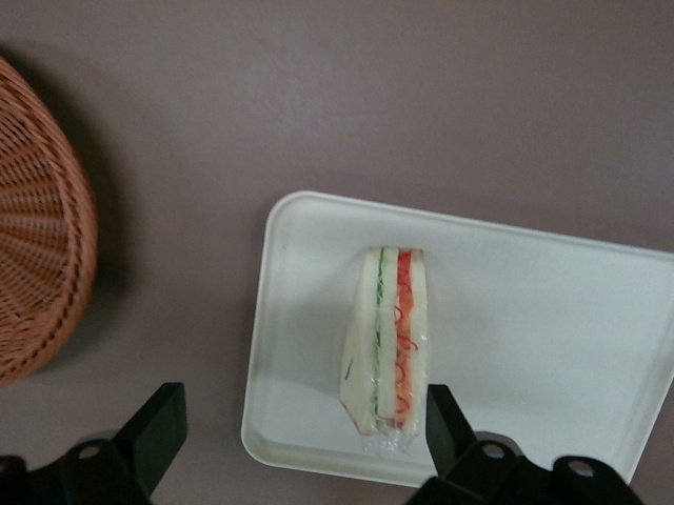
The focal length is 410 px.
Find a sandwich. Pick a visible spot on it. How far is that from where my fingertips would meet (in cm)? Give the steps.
Where the fingertips would meet: at (309, 388), depth: about 16.3 cm
Sandwich: at (390, 337), depth: about 30.3 cm
Forward = object depth - fingertip depth = 30.3 - 16.3 = 14.0 cm
Right of the fingertips: about 5.0 cm
Down from the fingertips: about 0.6 cm
Distance = sqrt(forward^2 + right^2 + down^2) = sqrt(14.0^2 + 5.0^2 + 0.6^2) = 14.9 cm
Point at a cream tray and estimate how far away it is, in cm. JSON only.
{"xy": [527, 317], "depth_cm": 36.2}
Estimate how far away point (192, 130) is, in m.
0.329
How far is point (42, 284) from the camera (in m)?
0.348
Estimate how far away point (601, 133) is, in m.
0.325
